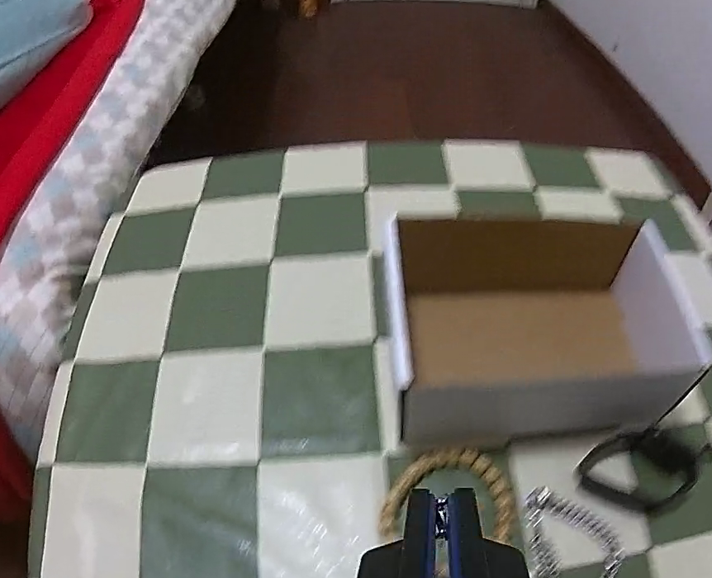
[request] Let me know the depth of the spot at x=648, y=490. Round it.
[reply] 26 cm
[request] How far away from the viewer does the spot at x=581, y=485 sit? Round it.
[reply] 26 cm
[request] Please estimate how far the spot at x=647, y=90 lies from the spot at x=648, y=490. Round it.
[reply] 153 cm
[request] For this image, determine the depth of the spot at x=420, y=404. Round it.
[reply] 25 cm
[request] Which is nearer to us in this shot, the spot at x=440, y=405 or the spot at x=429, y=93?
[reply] The spot at x=440, y=405
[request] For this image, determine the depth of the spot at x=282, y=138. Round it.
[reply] 132 cm
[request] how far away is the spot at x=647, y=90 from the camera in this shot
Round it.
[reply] 134 cm
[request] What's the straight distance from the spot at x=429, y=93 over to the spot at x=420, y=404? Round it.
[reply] 140 cm
